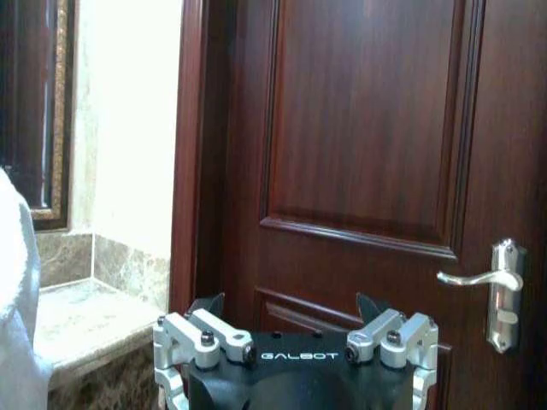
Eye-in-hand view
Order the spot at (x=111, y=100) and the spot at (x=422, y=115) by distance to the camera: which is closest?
The spot at (x=422, y=115).
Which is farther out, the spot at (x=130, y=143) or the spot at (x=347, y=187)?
The spot at (x=130, y=143).
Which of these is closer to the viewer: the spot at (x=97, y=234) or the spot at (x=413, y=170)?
The spot at (x=413, y=170).
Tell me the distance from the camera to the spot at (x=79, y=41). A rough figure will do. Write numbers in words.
Eighty-four centimetres.
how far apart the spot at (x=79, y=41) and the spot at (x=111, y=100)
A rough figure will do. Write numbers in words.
Fourteen centimetres.
